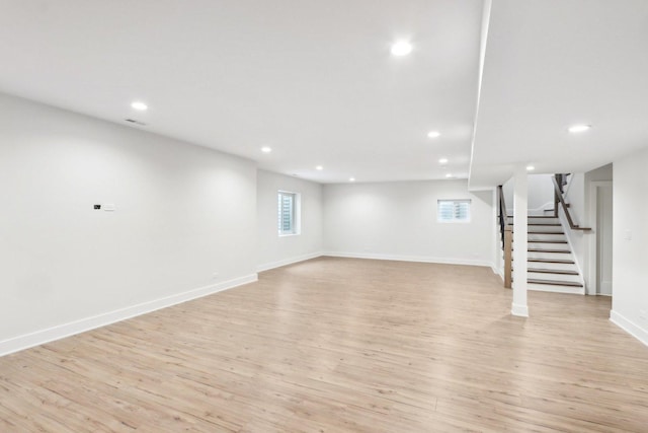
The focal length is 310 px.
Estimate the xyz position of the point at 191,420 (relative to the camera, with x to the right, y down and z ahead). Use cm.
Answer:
(-85, 131, 200)

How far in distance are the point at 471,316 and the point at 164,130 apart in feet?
15.7

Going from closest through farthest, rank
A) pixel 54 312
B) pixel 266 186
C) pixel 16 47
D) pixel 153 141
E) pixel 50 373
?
pixel 16 47 → pixel 50 373 → pixel 54 312 → pixel 153 141 → pixel 266 186

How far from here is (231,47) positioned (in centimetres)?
208

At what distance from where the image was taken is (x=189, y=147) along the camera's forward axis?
4.87 metres

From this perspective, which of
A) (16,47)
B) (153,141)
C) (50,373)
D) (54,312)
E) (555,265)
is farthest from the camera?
(555,265)

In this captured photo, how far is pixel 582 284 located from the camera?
5.31 m

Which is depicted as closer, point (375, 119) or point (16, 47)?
point (16, 47)

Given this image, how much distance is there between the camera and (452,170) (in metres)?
7.40

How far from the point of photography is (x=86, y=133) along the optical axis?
358 centimetres

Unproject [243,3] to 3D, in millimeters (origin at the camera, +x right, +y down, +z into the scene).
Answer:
(-422, -1115, 1626)

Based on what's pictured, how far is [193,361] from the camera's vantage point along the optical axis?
2824mm

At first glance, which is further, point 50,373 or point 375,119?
point 375,119

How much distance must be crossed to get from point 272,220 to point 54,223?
4895mm

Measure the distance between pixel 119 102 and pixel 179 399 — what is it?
2830 mm

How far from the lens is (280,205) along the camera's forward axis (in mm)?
8664

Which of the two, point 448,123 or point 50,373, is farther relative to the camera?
point 448,123

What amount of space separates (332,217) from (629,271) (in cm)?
748

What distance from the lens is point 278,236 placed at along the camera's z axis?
325 inches

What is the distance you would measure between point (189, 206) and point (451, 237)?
707cm

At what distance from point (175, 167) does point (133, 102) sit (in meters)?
1.58

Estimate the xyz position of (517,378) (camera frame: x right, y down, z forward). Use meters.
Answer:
(1.58, 1.32, 2.52)

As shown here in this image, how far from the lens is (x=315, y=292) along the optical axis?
5.45 m
